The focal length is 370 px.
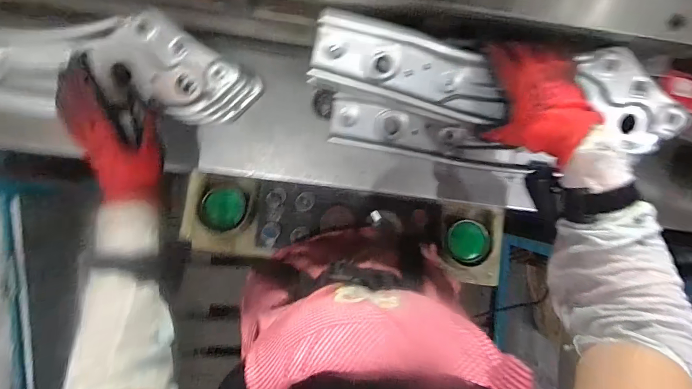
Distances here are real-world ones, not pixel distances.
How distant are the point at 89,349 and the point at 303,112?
36.1 centimetres

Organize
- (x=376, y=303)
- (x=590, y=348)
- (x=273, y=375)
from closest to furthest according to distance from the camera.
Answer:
(x=273, y=375)
(x=376, y=303)
(x=590, y=348)

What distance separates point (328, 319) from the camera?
286mm

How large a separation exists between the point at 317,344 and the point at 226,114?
334 mm

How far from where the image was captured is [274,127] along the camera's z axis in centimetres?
52.2

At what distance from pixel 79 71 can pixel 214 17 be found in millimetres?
183

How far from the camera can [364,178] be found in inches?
20.99

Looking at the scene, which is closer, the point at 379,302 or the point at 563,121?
the point at 379,302

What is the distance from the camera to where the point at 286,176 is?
531 mm

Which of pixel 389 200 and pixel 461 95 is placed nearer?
pixel 461 95

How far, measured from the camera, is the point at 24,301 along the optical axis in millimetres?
789

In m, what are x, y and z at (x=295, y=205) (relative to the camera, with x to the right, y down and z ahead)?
(-0.088, 0.019, 0.642)

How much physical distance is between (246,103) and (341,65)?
5.53 inches

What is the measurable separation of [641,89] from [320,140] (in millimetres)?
398

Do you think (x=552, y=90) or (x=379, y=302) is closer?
(x=379, y=302)

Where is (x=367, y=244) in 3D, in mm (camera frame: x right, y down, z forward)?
(30, 73, 535)

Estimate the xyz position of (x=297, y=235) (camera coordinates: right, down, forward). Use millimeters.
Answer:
(-83, 69, 633)

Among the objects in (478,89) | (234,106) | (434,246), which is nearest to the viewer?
(478,89)

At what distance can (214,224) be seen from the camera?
62.0 centimetres

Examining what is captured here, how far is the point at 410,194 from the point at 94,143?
1.283 ft

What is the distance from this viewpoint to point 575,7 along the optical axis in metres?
0.478

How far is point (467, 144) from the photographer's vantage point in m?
0.505

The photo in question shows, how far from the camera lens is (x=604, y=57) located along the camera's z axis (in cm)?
42.2
